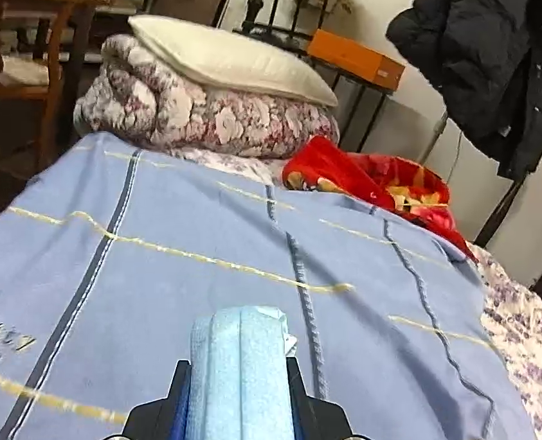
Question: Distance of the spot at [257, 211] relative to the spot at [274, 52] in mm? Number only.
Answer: 981

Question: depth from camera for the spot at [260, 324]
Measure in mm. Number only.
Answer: 117

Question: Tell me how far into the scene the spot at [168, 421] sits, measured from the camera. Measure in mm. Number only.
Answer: 79

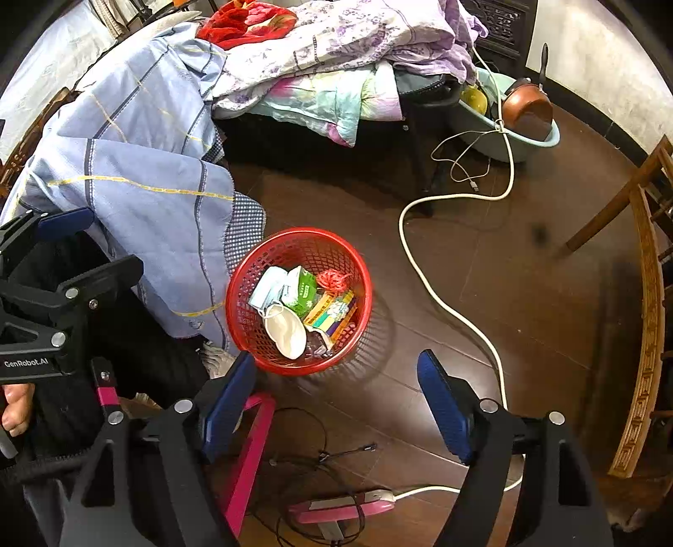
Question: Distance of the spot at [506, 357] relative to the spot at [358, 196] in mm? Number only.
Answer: 488

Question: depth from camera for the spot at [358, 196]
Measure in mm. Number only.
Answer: 587

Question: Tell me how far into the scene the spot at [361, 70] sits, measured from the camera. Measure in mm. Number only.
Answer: 294

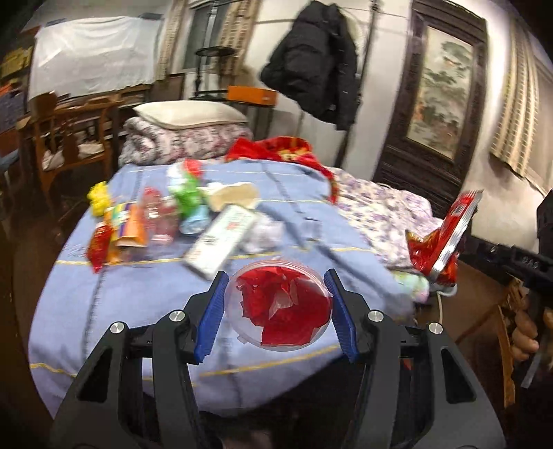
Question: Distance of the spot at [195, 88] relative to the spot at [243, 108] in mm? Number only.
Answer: 572

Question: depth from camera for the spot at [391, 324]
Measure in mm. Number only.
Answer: 63

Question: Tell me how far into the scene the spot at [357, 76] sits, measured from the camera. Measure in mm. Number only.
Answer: 913

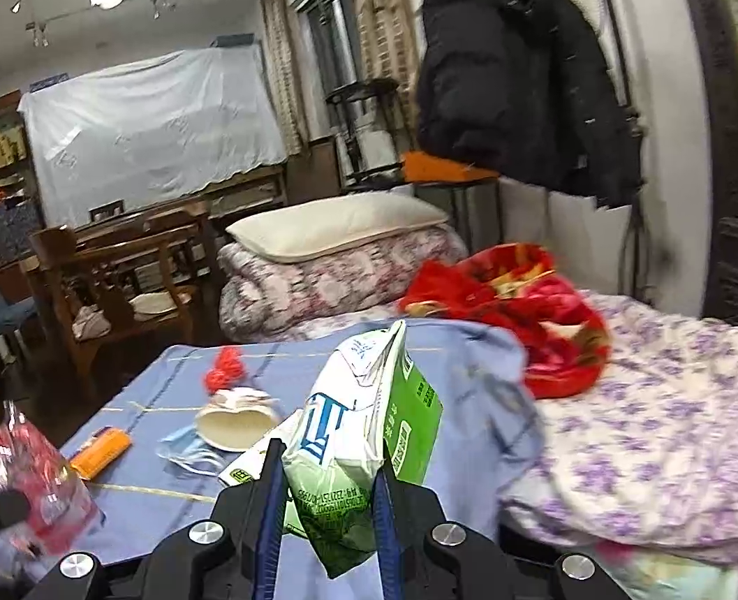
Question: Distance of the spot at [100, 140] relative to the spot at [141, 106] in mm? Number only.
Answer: 412

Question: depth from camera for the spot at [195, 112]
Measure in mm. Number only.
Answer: 3013

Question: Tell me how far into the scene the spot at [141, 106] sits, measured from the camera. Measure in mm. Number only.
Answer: 2775

